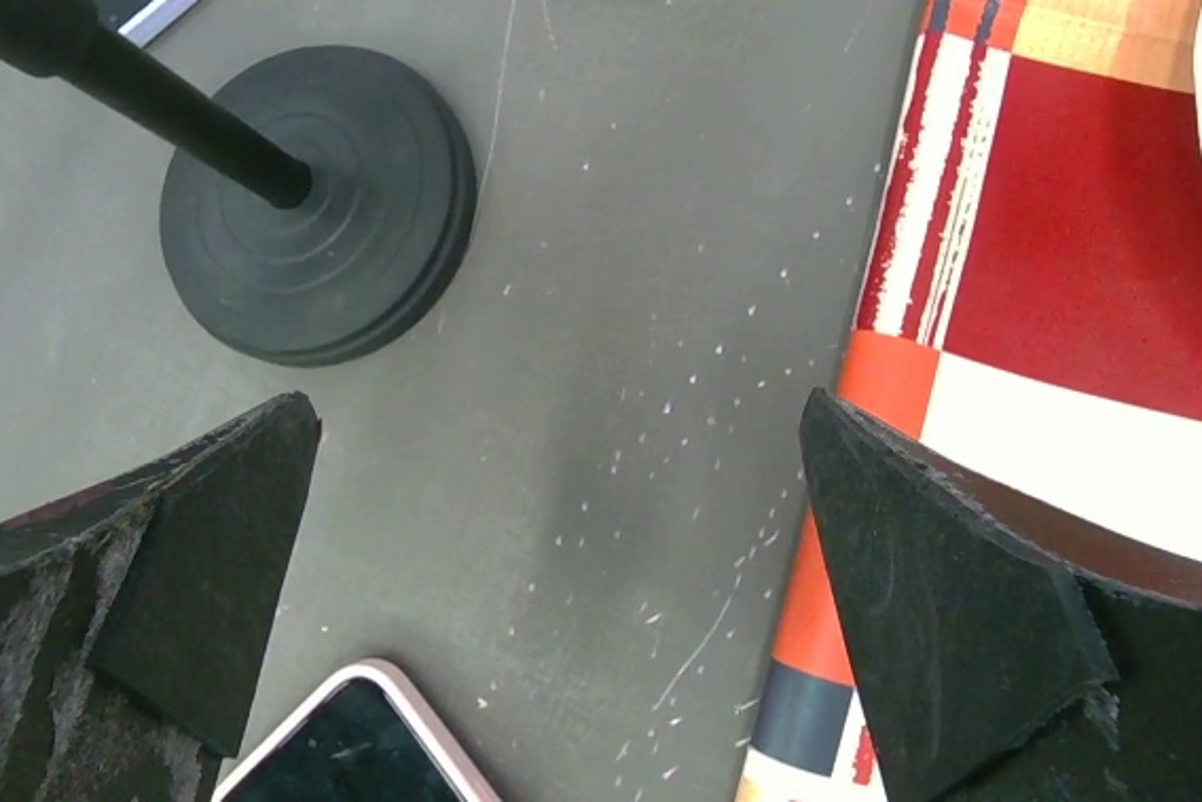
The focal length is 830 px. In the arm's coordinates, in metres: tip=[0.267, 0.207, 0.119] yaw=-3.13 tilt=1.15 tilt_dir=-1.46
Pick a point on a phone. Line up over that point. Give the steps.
Phone: at (365, 739)
Spot straight below the gripper: (637, 461)
Gap right in the image ≈ -0.079 m
Gap up in the image ≈ -0.078 m
Image right, in the arm's axes = (cos(yaw), sin(yaw)) = (cos(-3.13), sin(-3.13)) = (-1.000, -0.012)
Image up, in the arm's axes = (-sin(yaw), cos(yaw)) = (0.012, -1.000)
Move = gap right × image right + gap up × image up = -0.079 × (-1.000, -0.012) + (-0.078) × (0.012, -1.000) = (0.078, 0.079) m
Target = tip + move = (0.267, 0.207) + (0.078, 0.079) = (0.345, 0.286) m
Distance to move = √(0.078² + 0.079²) = 0.111 m
Lined up to begin with (within 0.02 m)? 0.111 ≥ 0.02, so no
